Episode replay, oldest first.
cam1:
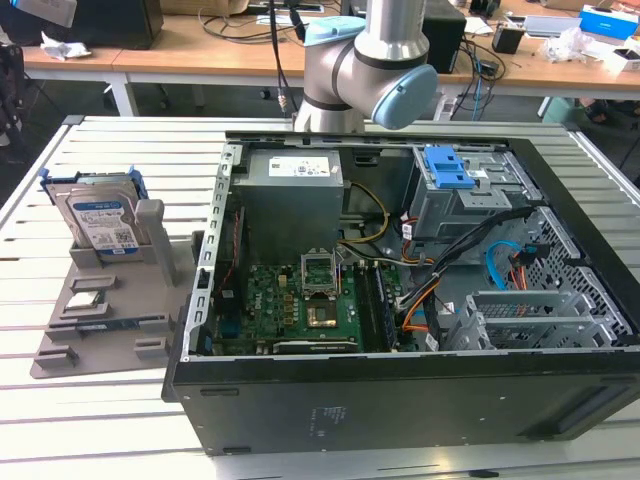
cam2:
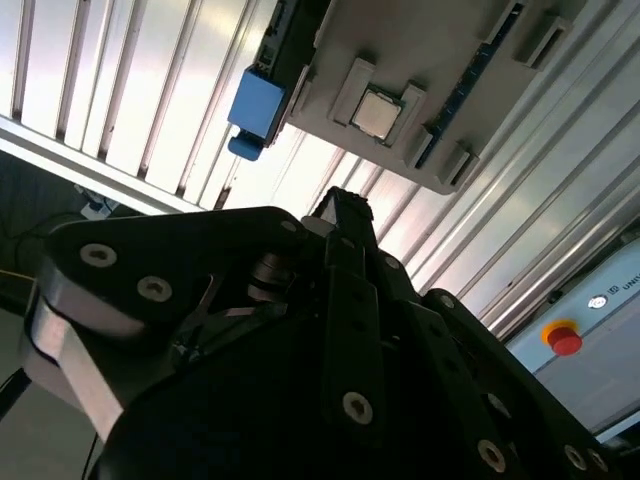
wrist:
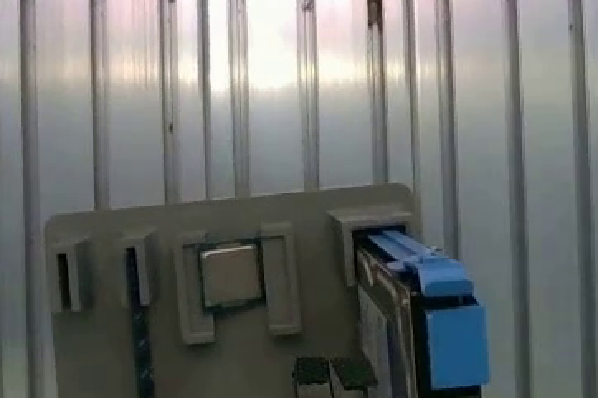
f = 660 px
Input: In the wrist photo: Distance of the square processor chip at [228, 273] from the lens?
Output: Roughly 14.0 inches
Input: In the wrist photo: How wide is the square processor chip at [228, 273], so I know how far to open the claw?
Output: Roughly 1.2 inches
